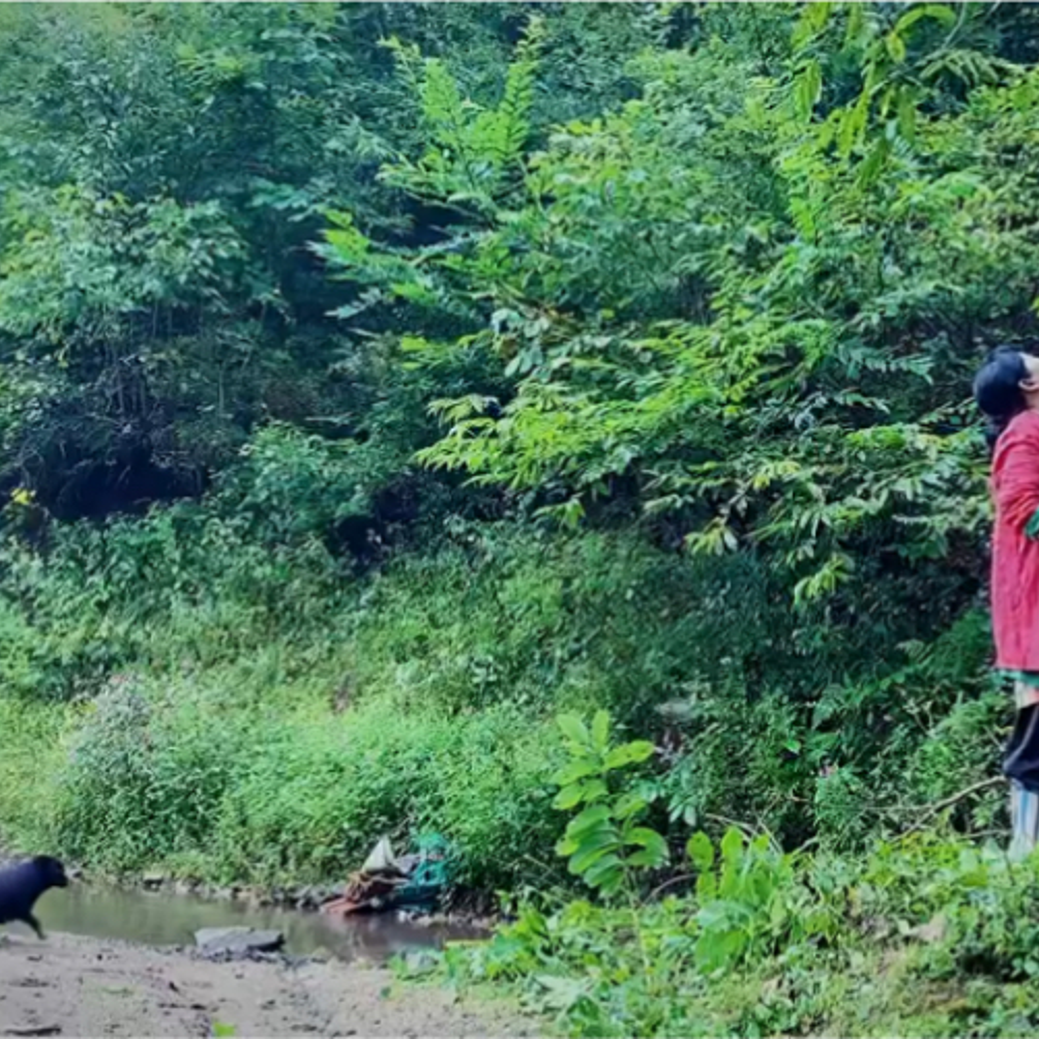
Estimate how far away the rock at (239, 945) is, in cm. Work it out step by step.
Endpoints: (193, 942), (285, 942)
Real size ≈ 37.0 cm
Apparent size = 285 − 193 = 92 px
Focal length ≈ 1390 px
Distance from the camera = focal length × real size / apparent size = 1390 × 37.0 / 92 = 559.0 cm
